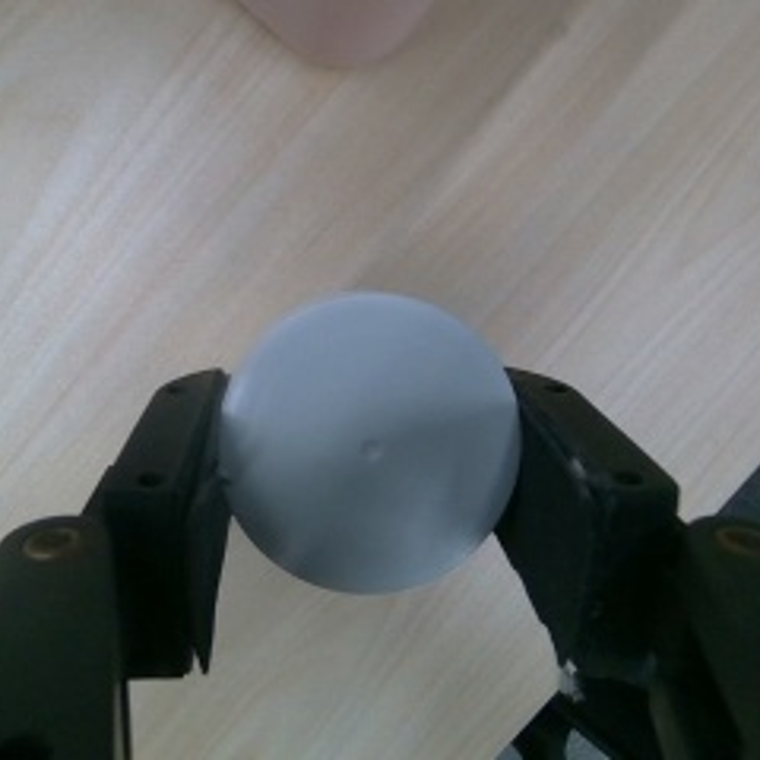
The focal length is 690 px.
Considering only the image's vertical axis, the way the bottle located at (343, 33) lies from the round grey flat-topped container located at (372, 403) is up.
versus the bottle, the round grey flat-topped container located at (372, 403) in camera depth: closer
